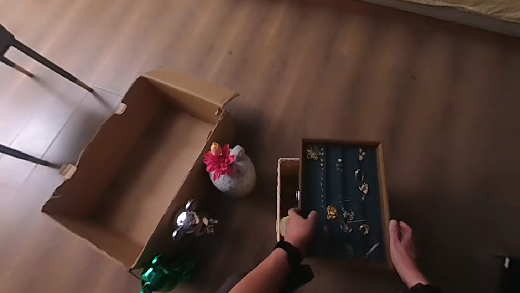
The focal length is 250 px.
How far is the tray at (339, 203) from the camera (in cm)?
72.7
